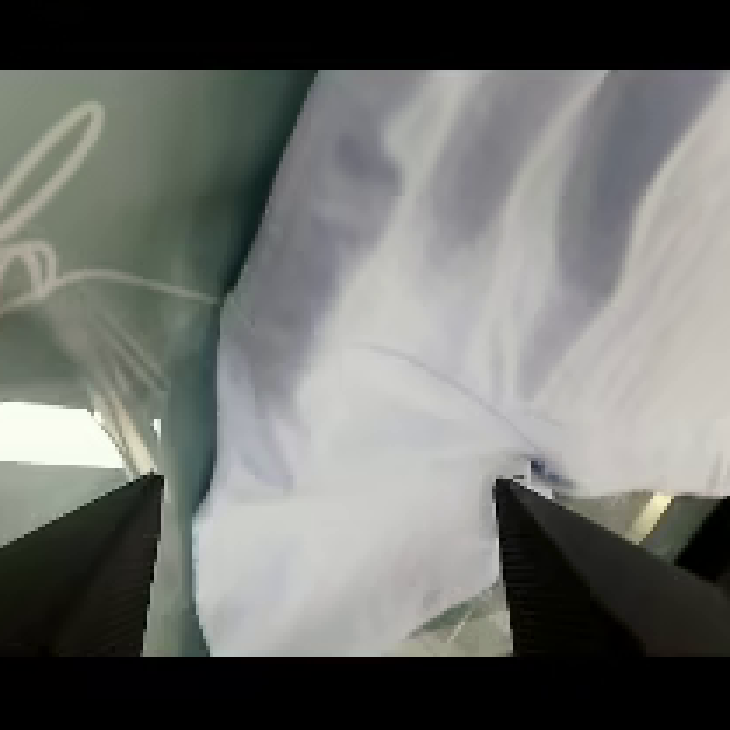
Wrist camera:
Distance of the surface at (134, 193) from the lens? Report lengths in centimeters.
Close to 14.9 centimeters.
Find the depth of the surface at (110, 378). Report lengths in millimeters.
About 170 millimeters from the camera.
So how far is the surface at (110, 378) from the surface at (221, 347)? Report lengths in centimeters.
Around 2.8 centimeters.
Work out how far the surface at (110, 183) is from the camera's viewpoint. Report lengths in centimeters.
Close to 14.5 centimeters.
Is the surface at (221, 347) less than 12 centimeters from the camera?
No.
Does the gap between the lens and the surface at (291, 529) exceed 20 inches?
No.
